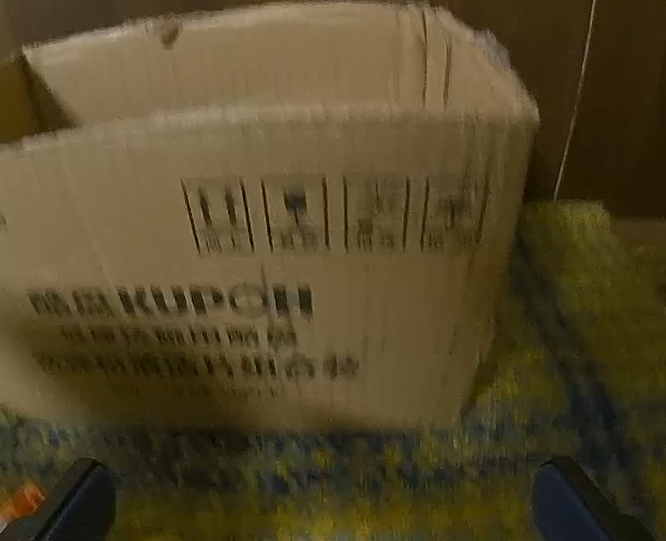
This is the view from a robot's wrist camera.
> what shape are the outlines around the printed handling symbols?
They're upright rectangles.
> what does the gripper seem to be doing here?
Possibly approaching a cardboard box, task unclear
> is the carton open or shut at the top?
It's open at the top.
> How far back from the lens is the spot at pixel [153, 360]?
Around 18.0 cm
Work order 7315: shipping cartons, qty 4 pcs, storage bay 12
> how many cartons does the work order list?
4 pcs
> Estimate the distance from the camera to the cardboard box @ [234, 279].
Around 15.2 cm
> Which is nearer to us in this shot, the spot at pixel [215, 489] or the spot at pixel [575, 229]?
The spot at pixel [215, 489]
